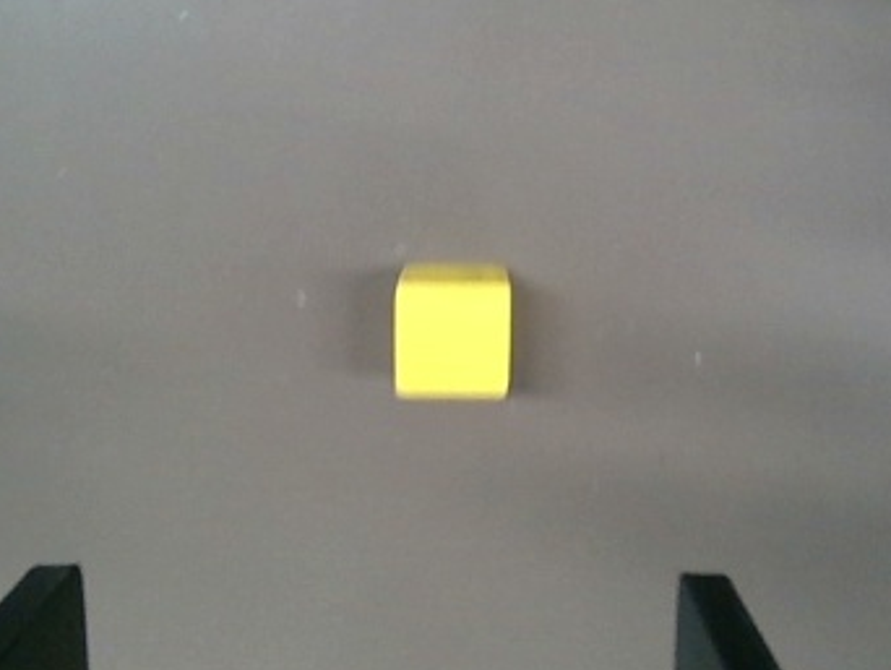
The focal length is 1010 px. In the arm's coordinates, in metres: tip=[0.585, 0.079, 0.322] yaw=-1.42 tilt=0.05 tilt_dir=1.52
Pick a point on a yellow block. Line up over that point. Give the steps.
Yellow block: at (454, 311)
Where the gripper would land: (459, 304)
Gap right in the image ~ -0.002 m
Gap up in the image ~ -0.003 m
Image right, in the arm's axes = (cos(yaw), sin(yaw)) = (cos(-1.42), sin(-1.42)) = (0.150, -0.989)
Image up, in the arm's axes = (-sin(yaw), cos(yaw)) = (0.989, 0.150)
Move = gap right * image right + gap up * image up = -0.002 * (0.150, -0.989) + (-0.003) * (0.989, 0.150) = (-0.003, 0.002) m
Goal = tip + move = (0.585, 0.079) + (-0.003, 0.002) = (0.582, 0.081) m
Distance to move = sqrt((-0.003)**2 + 0.002**2) = 0.004 m
Lined up before moving (within 0.02 m)? 0.004 < 0.02, so yes
